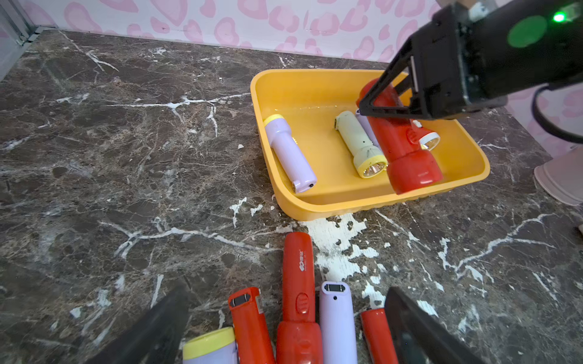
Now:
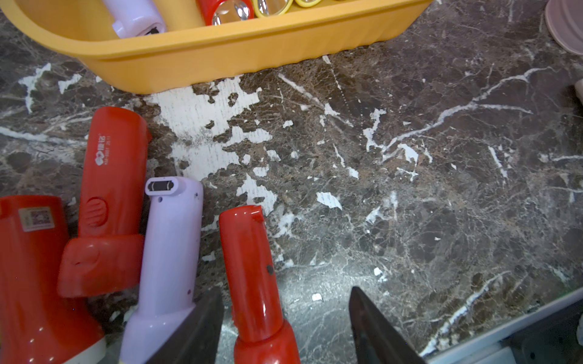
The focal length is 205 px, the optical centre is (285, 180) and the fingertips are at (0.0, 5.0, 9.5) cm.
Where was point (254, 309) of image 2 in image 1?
out of view
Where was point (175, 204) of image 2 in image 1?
[346, 302]
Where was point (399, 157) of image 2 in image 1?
[469, 276]
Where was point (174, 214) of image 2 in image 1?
[347, 309]
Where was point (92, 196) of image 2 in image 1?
[299, 292]
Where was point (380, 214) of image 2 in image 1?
[468, 324]
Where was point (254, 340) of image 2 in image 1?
out of view
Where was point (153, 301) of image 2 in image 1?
out of view
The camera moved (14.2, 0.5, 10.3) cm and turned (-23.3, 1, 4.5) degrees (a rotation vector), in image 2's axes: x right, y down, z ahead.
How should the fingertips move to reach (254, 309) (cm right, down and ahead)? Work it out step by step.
Same point in image 1: out of view, so can't triangulate
Depth by eye ≈ 14.3 cm
Right of the camera ≈ -2.1 cm
Down from the camera ≈ 8.5 cm
Offset = (right, down, depth) - fingertips = (-2.1, 8.5, 14.3) - (0.0, 5.0, 9.5) = (-2.1, 3.5, 4.8) cm
Is that point where the fingertips would close? no
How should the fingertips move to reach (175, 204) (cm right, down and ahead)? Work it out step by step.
Same point in image 1: (346, 302)
Lens distortion: small
Without the rotation = (346, 302) rotated by (23.3, -1, -4.5) degrees = (340, 202)
Parallax in x = 340 - 175 = 165 px
Pixels from centre = 340 - 285 = 55 px
Depth = (focal length * move right - pixels from centre * move ahead) / parallax = (205 * 14.2 - 55 * 10.3) / 165 = (2911 - 566.5) / 165 = 2344.5 / 165 = 14.2 cm
Right of the camera = (x - centre x) * depth / focal length = (175 - 285) * 14.2 / 205 = -7.6 cm
Down from the camera = (y - centre y) * depth / focal length = (204 - 180) * 14.2 / 205 = 1.7 cm
Offset = (right, down, depth) - fingertips = (-7.6, 1.7, 14.2) - (0.0, 5.0, 9.5) = (-7.6, -3.3, 4.7) cm
Is that point where the fingertips would close? no
